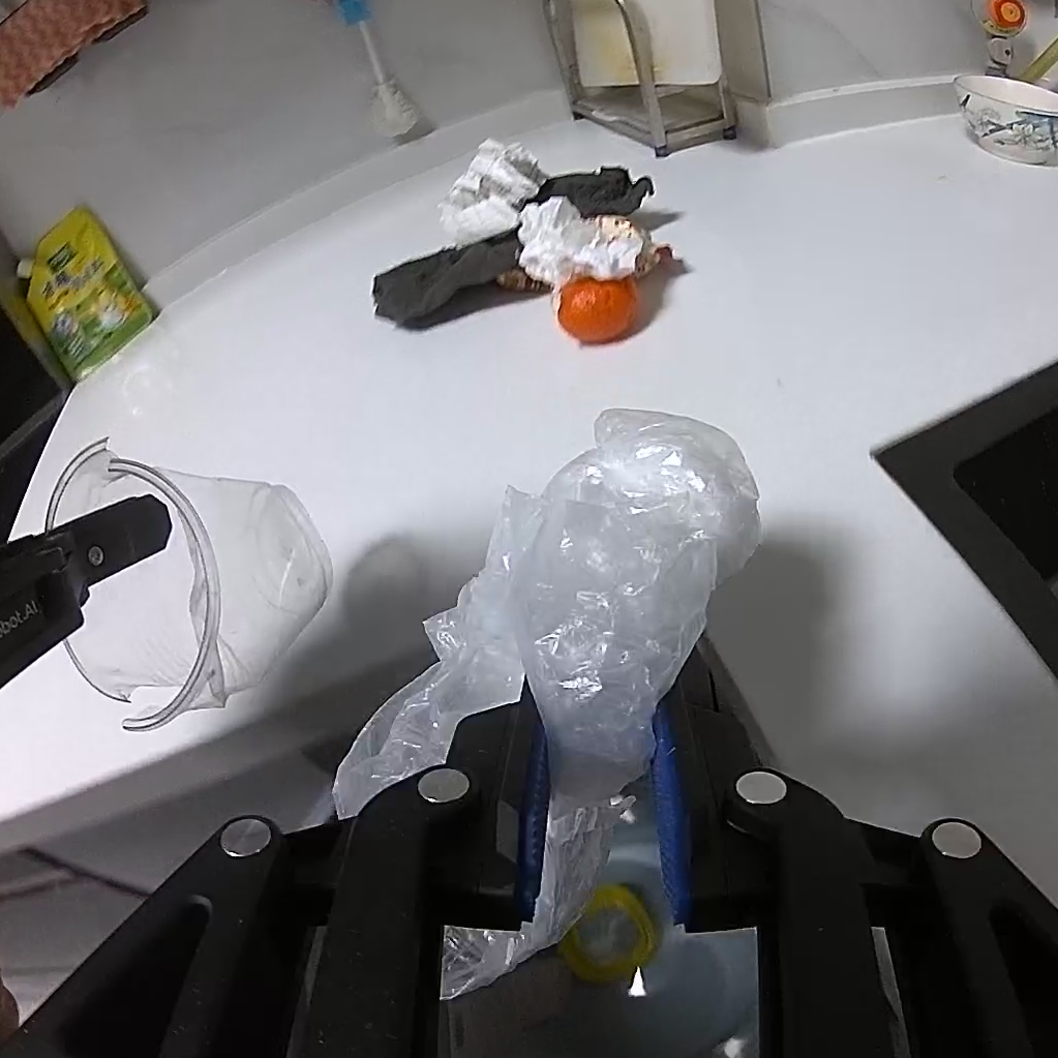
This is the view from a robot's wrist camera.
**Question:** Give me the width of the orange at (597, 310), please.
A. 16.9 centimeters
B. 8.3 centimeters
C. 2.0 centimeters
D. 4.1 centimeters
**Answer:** D

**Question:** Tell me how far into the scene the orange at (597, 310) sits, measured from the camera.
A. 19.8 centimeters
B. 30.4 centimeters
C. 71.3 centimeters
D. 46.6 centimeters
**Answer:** B

